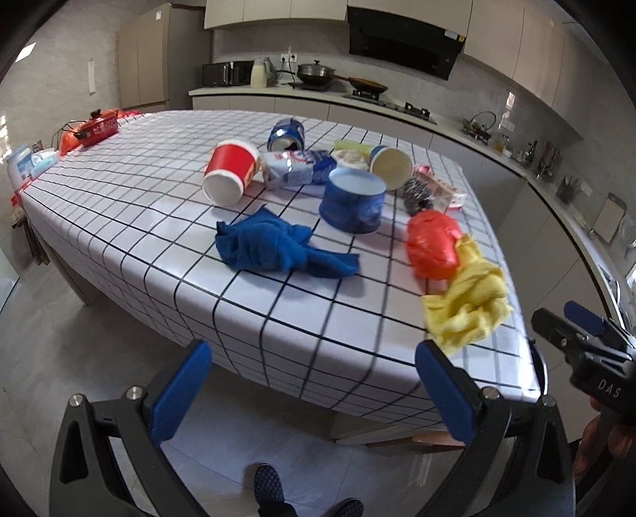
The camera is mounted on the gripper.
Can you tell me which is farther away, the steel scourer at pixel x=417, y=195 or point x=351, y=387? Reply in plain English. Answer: The farther one is the steel scourer at pixel x=417, y=195.
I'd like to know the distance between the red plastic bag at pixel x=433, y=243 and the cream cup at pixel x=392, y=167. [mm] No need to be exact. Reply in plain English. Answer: It's about 183 mm.
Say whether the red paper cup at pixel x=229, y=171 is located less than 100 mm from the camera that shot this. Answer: no
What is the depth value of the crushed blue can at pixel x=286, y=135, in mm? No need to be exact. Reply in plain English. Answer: That's 329 mm.
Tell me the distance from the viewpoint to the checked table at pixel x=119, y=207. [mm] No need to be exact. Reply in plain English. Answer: Maybe 254 mm.
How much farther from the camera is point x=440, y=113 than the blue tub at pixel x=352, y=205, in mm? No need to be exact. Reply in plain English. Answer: 1327 mm farther.
